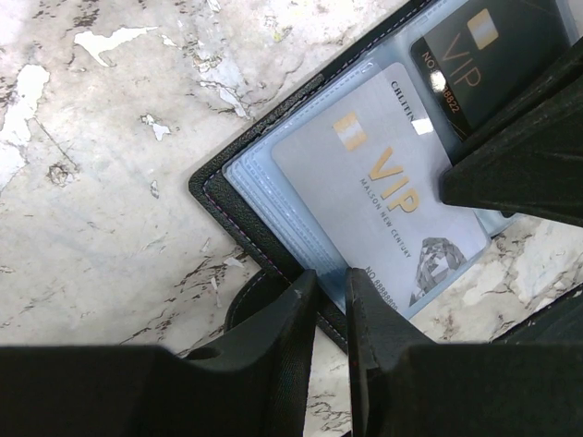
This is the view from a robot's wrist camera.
is the grey card at (x=362, y=161) down or up from the black VIP credit card at (x=490, y=48) in the photo? one word answer
down

Taking the black VIP credit card at (x=490, y=48) as the fixed target, in which direction, right or left, must the grey card at (x=362, y=161) travel within the frame?
right

Quick one: the grey card at (x=362, y=161) wider than 3 in? (Y/N)
N

